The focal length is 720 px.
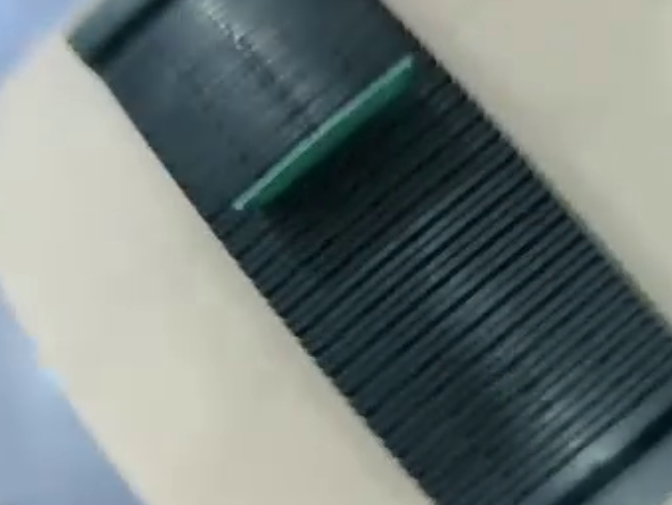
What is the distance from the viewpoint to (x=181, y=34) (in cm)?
47.6

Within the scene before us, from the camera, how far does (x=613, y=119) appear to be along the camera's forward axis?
1.407 ft

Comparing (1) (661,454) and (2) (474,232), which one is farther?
(2) (474,232)

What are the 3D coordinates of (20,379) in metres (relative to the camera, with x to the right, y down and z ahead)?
(-0.715, 0.261, 1.494)

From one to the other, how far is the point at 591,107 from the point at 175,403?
331mm

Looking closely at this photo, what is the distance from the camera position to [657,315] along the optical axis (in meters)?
0.384

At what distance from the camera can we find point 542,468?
1.266ft

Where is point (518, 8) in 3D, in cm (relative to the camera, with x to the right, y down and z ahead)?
(11.6, -16.6, 45.3)

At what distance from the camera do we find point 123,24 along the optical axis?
1.545ft

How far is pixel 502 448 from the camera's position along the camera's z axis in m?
0.395

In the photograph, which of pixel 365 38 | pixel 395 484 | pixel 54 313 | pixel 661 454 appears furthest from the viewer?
pixel 54 313

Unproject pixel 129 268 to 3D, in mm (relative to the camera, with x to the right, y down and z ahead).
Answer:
(-142, 8, 481)

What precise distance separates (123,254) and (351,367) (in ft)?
0.594

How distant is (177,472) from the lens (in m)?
0.458

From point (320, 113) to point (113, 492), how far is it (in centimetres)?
121.8

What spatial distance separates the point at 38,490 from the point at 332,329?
1.321 metres

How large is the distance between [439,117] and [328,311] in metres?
0.136

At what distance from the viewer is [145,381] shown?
0.471m

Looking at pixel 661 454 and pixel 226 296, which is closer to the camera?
pixel 661 454

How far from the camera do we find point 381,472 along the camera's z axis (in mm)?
417

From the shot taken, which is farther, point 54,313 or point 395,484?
point 54,313

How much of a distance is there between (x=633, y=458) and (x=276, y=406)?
0.715ft

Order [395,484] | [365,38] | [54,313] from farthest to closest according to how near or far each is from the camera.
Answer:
[54,313]
[365,38]
[395,484]
